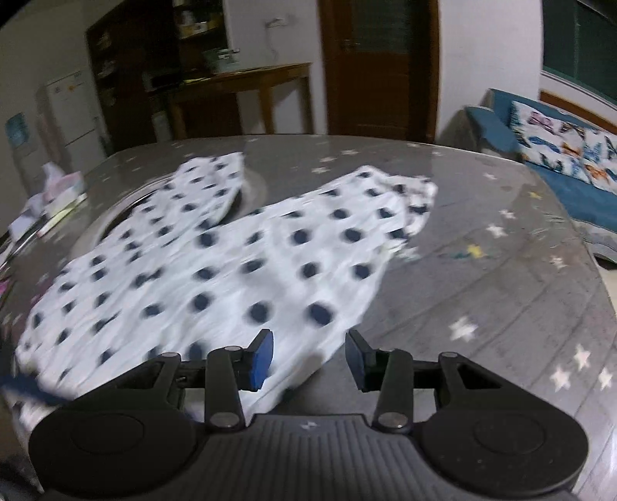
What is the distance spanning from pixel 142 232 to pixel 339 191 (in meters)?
0.26

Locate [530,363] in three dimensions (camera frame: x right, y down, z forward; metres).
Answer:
(0.171, 0.075, 0.161)

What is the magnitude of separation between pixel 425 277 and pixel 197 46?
9.841 ft

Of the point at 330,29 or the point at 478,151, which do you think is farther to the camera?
the point at 330,29

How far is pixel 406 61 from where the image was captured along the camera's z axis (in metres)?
1.64

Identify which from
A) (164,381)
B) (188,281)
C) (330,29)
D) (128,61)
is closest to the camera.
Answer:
(164,381)

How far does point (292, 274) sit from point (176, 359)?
15.4cm

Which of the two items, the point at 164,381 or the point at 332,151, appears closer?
the point at 164,381

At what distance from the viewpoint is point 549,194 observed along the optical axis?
344mm

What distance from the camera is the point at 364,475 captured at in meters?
0.04

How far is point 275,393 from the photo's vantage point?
165 millimetres

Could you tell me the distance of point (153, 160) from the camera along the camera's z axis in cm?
57.4

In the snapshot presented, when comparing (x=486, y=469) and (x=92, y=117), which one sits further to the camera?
(x=92, y=117)

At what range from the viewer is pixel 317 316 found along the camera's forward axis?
7.87 inches

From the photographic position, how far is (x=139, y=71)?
2.41 m

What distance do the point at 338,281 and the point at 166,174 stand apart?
1.450ft

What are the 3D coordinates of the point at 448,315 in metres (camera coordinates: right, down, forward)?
(0.112, 0.039, 0.208)

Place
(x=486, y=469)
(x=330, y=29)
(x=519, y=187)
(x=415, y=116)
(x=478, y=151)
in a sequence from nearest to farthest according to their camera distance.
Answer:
(x=486, y=469)
(x=519, y=187)
(x=478, y=151)
(x=330, y=29)
(x=415, y=116)

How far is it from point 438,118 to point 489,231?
1883mm

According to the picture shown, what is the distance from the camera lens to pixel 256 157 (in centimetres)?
48.5

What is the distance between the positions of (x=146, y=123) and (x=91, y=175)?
3.02 meters

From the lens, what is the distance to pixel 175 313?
0.663 feet

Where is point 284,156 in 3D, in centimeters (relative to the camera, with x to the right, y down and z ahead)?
(-4.2, -19.2, 47.4)
